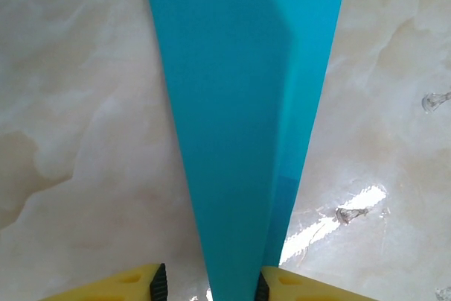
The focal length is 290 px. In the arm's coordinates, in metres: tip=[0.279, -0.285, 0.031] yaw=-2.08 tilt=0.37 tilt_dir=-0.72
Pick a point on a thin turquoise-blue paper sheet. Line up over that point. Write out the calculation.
Thin turquoise-blue paper sheet: pixel (245, 54)
Going straight down, the gripper lands at: (208, 266)
Offset right in the picture ≈ 0.012 m
Offset up in the picture ≈ 0.073 m
Picture right, in the arm's axes = (cos(yaw), sin(yaw)) = (cos(-2.08), sin(-2.08)) = (-0.487, -0.873)
Picture up, in the arm's axes = (-sin(yaw), cos(yaw)) = (0.873, -0.487)
Move = offset right × picture right + offset up × picture up = 0.012 × (-0.487, -0.873) + 0.073 × (0.873, -0.487) = (0.058, -0.046) m
Target = tip + move = (0.279, -0.285) + (0.058, -0.046) = (0.337, -0.331) m
Distance to move = √(0.058² + (-0.046)²) = 0.074 m
Lined up already (within 0.02 m)? 0.074 ≥ 0.02, so no
